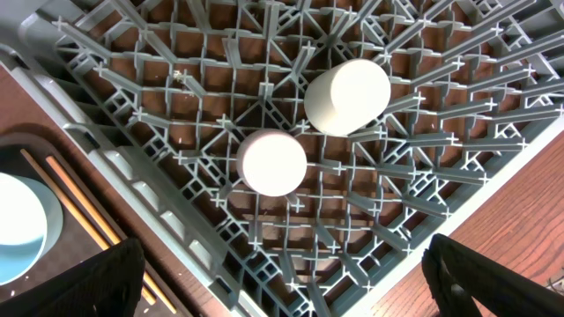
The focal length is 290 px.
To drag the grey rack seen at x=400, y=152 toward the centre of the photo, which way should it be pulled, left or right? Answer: Left.
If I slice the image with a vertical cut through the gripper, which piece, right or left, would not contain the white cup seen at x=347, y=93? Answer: Left.
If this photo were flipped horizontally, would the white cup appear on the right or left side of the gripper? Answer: Left.
